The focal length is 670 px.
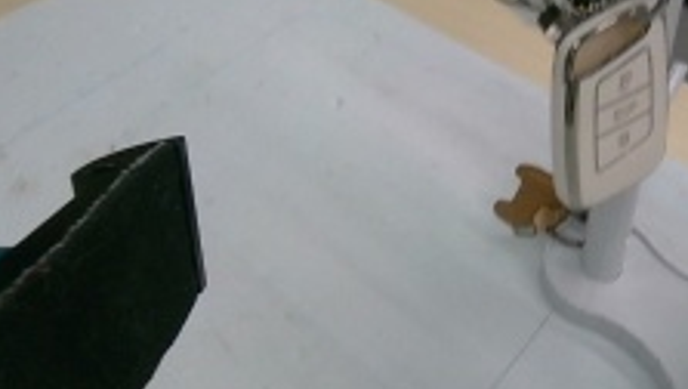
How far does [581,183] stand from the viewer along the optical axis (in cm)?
20.7

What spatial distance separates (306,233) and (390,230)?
0.150 ft

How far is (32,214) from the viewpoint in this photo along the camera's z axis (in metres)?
0.421

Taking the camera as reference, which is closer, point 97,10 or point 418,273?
point 418,273

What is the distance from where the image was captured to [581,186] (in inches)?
8.19

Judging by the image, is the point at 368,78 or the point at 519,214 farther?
the point at 368,78

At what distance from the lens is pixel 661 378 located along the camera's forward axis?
0.945 feet

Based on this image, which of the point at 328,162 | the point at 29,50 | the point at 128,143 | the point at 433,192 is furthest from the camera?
the point at 29,50

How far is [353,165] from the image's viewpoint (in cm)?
40.3

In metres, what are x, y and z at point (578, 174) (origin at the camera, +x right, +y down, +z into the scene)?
(0.074, -0.006, 0.205)

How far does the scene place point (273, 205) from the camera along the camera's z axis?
39.5 cm

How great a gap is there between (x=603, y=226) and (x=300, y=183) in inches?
7.12

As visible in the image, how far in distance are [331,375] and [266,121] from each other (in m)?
0.176

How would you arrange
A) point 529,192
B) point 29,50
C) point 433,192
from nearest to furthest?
point 529,192 < point 433,192 < point 29,50

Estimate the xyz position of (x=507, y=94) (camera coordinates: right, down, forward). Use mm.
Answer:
(105, -64, 419)

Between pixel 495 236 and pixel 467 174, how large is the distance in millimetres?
45

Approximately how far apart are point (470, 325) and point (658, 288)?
3.64 inches

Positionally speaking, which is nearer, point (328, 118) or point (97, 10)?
point (328, 118)

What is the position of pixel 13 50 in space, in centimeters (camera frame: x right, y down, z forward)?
(-23.9, -10.7, 52.4)

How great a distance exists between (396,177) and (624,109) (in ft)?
0.670

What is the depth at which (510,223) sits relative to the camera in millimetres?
351

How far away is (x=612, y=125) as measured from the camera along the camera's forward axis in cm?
19.8

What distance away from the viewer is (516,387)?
308 mm
